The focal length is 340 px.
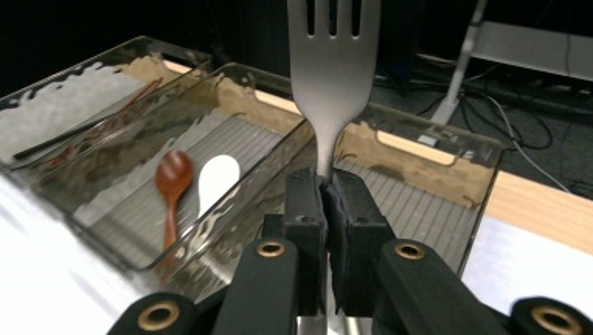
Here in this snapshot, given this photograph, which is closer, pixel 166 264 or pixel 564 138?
pixel 166 264

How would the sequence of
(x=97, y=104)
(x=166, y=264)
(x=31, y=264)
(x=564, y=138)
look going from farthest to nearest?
1. (x=564, y=138)
2. (x=97, y=104)
3. (x=31, y=264)
4. (x=166, y=264)

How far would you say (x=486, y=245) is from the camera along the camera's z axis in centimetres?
30.7

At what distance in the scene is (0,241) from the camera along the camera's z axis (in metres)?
0.333

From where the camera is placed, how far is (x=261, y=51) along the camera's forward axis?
1.553 meters

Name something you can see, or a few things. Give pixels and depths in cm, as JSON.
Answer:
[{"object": "metal fork", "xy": [334, 61], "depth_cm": 8.3}]

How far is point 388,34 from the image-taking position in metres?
1.475

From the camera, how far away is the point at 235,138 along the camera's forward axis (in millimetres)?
436

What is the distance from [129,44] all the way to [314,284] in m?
0.541

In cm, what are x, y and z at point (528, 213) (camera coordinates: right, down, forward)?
(24.3, 4.8, 35.8)

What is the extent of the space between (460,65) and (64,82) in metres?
1.516

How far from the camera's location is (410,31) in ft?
4.440

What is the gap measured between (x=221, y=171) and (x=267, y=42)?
127.5cm

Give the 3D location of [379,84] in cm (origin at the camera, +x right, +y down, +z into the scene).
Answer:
(43.5, -43.6, 178.9)

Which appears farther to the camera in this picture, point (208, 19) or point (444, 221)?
point (208, 19)

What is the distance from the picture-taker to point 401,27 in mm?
1382

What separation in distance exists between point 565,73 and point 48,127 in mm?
1703

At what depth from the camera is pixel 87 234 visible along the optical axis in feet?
0.799
